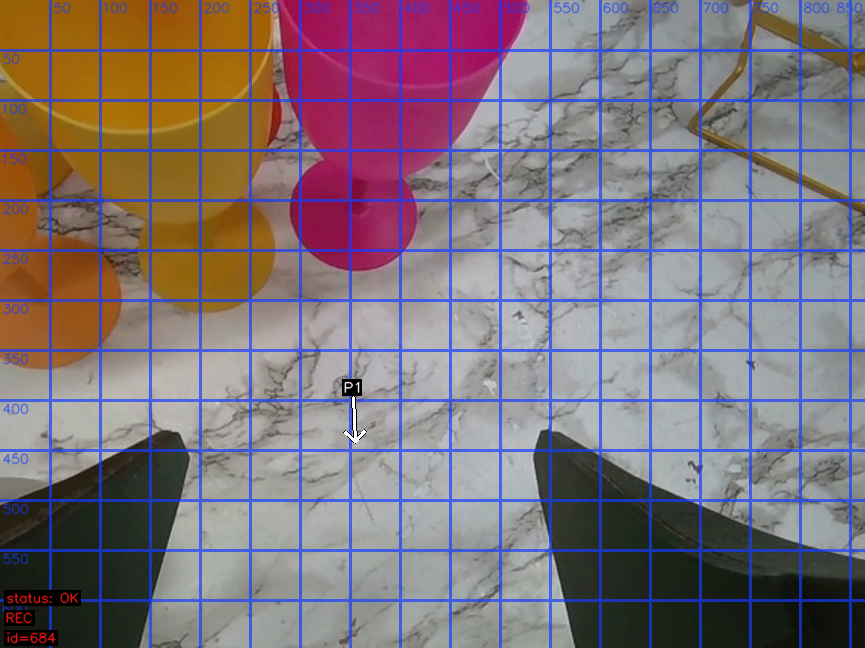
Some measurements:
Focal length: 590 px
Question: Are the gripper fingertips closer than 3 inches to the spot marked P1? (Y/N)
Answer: N.

